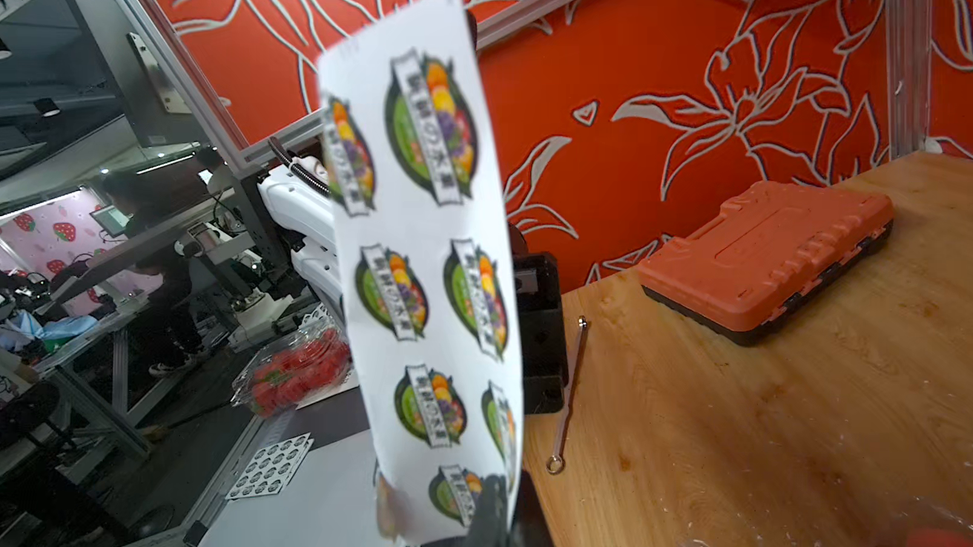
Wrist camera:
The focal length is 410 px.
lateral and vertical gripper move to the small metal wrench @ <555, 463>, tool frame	Right: 2.0 inches, then down: 12.0 inches.
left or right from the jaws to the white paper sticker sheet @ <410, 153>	Left.
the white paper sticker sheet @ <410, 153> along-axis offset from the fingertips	1.0 inches.
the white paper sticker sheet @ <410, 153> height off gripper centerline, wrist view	Up: 2.7 inches.
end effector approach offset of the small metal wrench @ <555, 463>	10.1 inches.
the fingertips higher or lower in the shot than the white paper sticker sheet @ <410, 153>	Lower.
